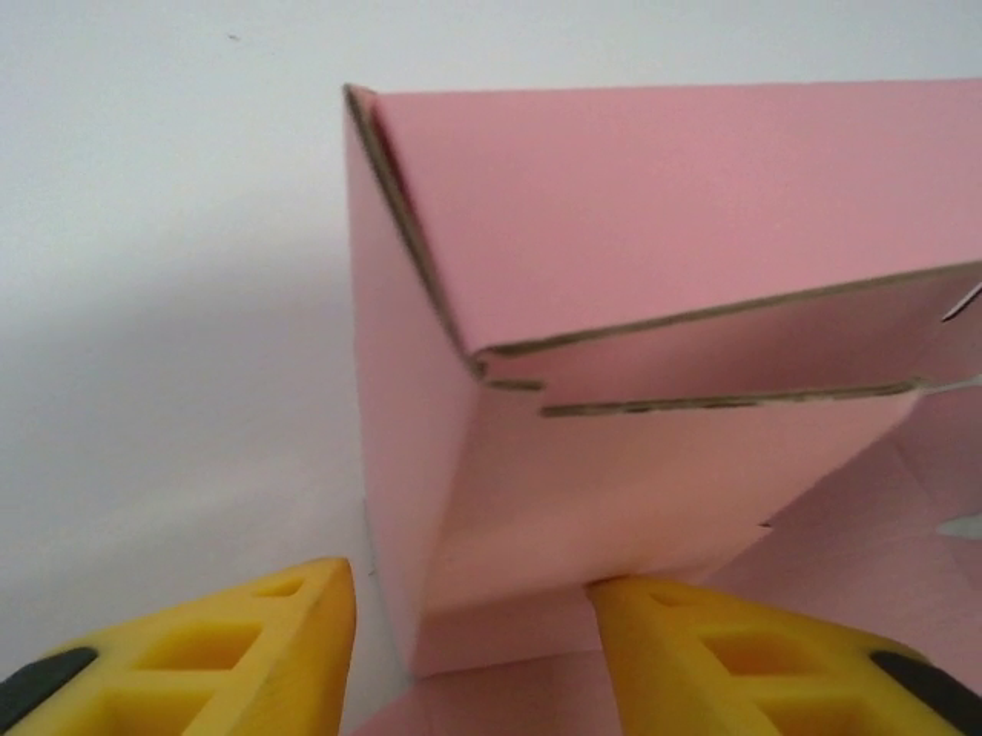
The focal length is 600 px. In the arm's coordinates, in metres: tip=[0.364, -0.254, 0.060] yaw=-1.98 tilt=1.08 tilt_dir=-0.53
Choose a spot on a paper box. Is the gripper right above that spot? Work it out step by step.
Paper box: at (646, 307)
Spot straight below the gripper: (497, 591)
Gap right in the image ≈ -0.001 m
Gap up in the image ≈ 0.007 m
Image right, in the arm's axes = (cos(yaw), sin(yaw)) = (cos(-1.98), sin(-1.98)) = (-0.398, -0.917)
Image up, in the arm's axes = (-sin(yaw), cos(yaw)) = (0.917, -0.398)
Move = gap right * image right + gap up * image up = -0.001 * (-0.398, -0.917) + 0.007 * (0.917, -0.398) = (0.007, -0.002) m
New position = tip + move = (0.364, -0.254) + (0.007, -0.002) = (0.371, -0.256) m
Length of the move = sqrt(0.007^2 + (-0.002)^2) = 0.007 m
Lined up (within 0.02 m)? 0.007 < 0.02, so yes
